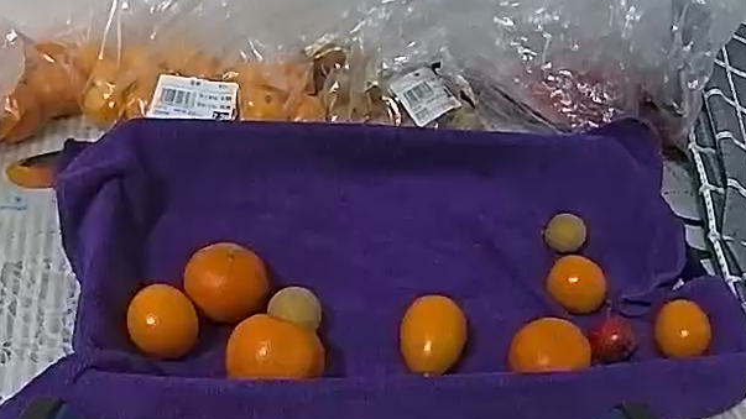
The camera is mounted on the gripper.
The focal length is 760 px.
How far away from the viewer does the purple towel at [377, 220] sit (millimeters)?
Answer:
455 mm
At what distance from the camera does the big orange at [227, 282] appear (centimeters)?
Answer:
36.0 cm
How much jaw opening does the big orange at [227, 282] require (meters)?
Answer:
0.041 m
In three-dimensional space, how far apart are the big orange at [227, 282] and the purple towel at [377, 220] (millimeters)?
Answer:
125 mm
